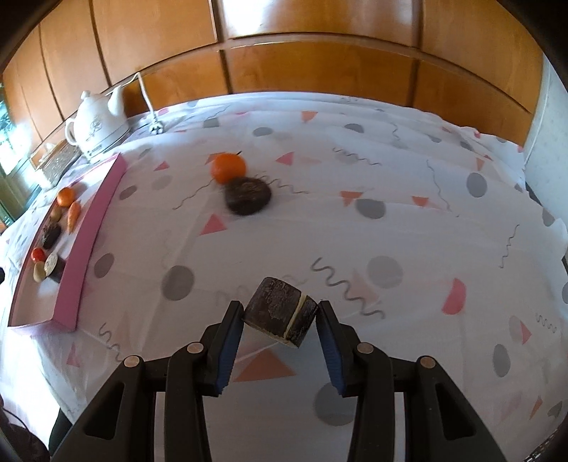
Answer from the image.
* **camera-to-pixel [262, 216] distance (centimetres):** 19.8
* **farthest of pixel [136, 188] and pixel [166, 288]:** pixel [136, 188]
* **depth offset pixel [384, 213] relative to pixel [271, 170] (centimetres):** -5.0
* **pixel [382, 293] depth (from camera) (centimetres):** 14.5
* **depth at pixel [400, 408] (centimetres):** 9.2
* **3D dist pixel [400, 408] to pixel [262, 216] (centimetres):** 18.8
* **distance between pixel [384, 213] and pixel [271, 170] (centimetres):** 13.4
